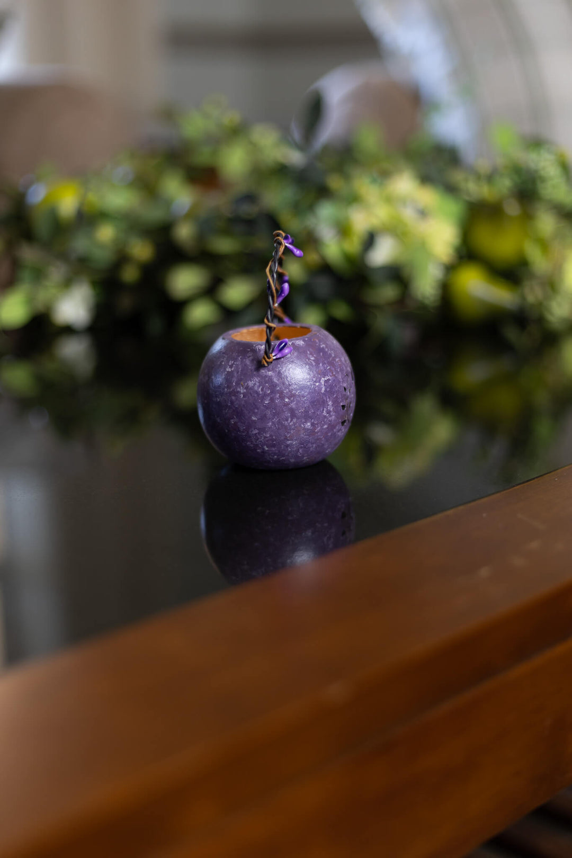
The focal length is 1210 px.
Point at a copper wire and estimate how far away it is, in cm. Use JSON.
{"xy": [273, 294], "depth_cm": 66.8}
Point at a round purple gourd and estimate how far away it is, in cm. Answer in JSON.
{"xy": [276, 387], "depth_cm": 70.6}
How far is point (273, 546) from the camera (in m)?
0.643
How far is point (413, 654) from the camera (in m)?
0.526
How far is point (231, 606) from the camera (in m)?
0.572
